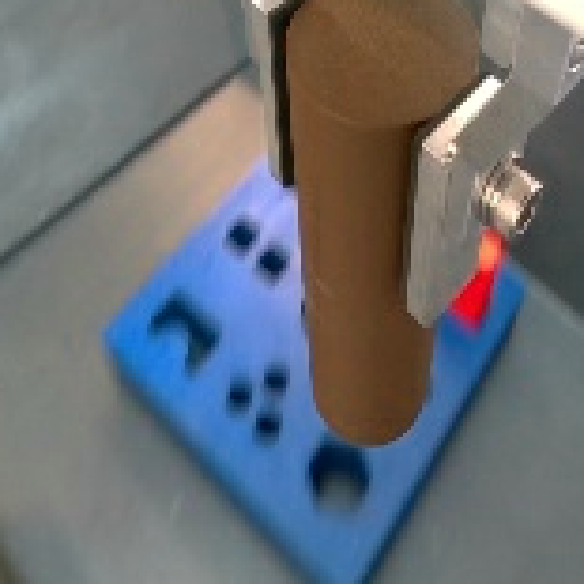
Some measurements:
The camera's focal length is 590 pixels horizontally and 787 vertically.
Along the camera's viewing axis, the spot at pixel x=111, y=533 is 42.2 centimetres out.
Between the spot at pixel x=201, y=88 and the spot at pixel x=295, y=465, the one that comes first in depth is the spot at pixel x=295, y=465.
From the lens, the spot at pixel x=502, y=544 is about 39.8 centimetres away.
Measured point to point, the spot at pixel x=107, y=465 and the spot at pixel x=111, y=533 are 4.0 centimetres apart.
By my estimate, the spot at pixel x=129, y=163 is 58.4 centimetres from the camera.
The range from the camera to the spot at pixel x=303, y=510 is 36.7 centimetres.
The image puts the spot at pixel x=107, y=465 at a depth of 44.5 centimetres.
